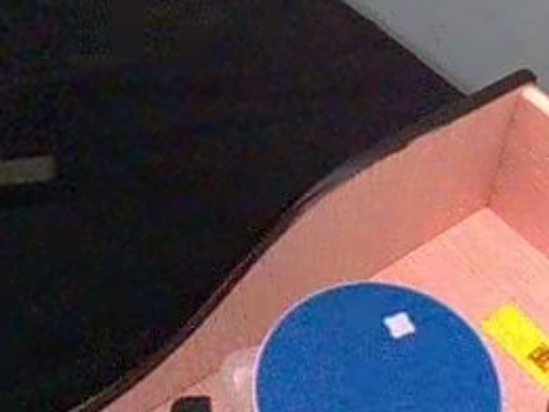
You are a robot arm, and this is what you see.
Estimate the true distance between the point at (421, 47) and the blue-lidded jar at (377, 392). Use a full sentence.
A string stretched from the point at (421, 47) to the blue-lidded jar at (377, 392) would measure 34.1 cm.
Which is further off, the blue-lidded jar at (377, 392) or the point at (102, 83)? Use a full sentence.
Comparing how far the blue-lidded jar at (377, 392) and the point at (102, 83) are from the camera, the farther is the point at (102, 83).
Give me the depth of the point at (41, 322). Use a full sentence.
The distance between the camera and the point at (41, 322) comes out to 35.3 cm.
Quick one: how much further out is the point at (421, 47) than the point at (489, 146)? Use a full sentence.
The difference in camera distance, the point at (421, 47) minus the point at (489, 146), is 21.9 cm.
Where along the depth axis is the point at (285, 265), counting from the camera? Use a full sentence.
The distance from the camera to the point at (285, 265) is 22.8 cm.
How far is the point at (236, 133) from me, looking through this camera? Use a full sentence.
In camera coordinates, the point at (236, 133) has a depth of 42.9 cm.
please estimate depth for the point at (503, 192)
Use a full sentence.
The distance between the lens and the point at (503, 192) is 27.3 cm.
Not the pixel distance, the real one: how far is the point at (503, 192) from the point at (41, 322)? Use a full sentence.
From the point at (503, 192) to the point at (41, 322) it is 19.7 cm.
